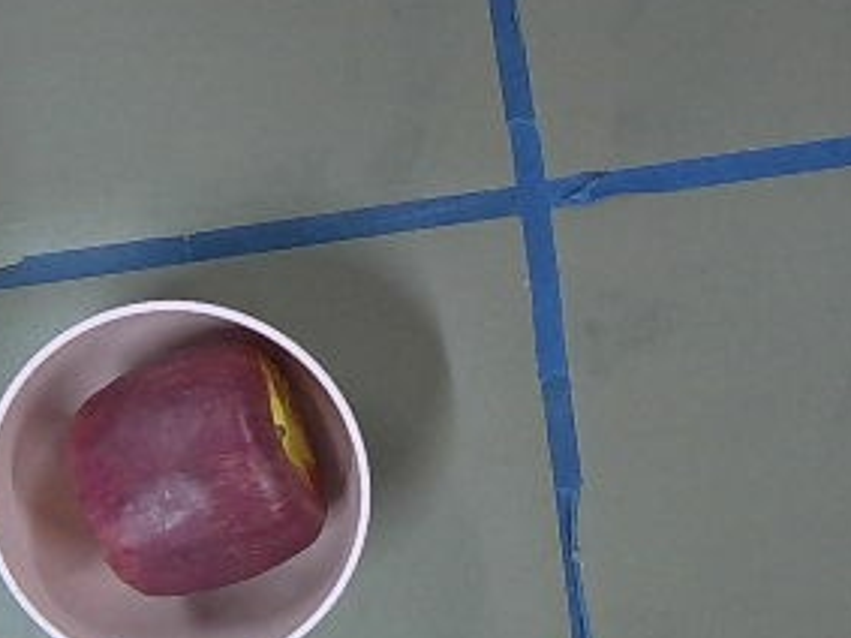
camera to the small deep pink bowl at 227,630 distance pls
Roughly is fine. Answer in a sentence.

In this image, the depth of the small deep pink bowl at 227,630 is roughly 0.44 metres.

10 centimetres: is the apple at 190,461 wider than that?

No

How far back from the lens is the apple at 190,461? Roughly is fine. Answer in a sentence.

From the lens, the apple at 190,461 is about 0.41 metres away.

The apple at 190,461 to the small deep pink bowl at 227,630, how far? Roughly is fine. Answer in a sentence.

From the apple at 190,461 to the small deep pink bowl at 227,630 it is 0.07 metres.

